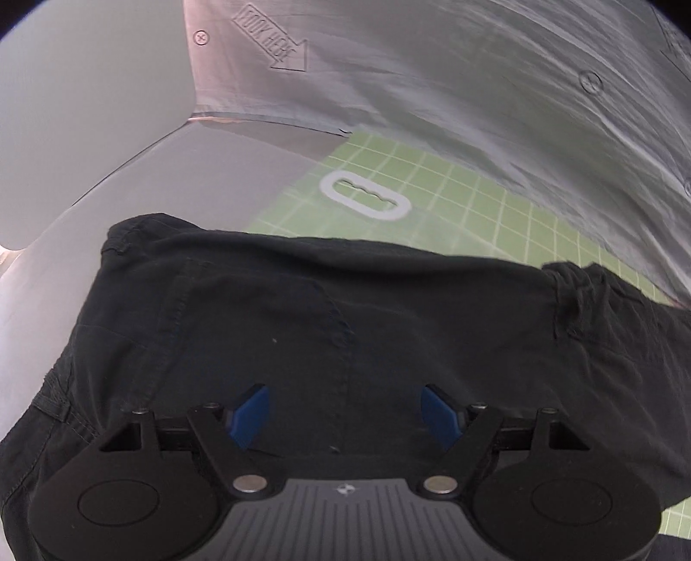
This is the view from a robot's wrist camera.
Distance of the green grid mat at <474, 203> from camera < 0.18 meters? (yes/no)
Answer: no
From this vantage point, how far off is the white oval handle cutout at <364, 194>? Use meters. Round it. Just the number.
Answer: 0.33
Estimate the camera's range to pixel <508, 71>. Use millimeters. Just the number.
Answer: 236
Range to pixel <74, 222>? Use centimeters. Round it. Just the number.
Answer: 29
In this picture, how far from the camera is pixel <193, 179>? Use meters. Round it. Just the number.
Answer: 0.33
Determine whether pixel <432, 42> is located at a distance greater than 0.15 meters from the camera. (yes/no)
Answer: yes
